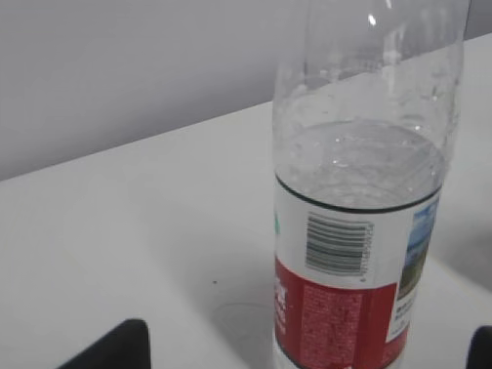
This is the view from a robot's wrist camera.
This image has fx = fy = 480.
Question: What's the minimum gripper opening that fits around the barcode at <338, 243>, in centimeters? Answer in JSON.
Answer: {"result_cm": 2.2}

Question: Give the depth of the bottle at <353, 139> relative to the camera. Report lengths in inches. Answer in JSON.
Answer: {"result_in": 6.0}

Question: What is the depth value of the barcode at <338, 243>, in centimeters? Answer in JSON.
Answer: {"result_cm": 16.2}

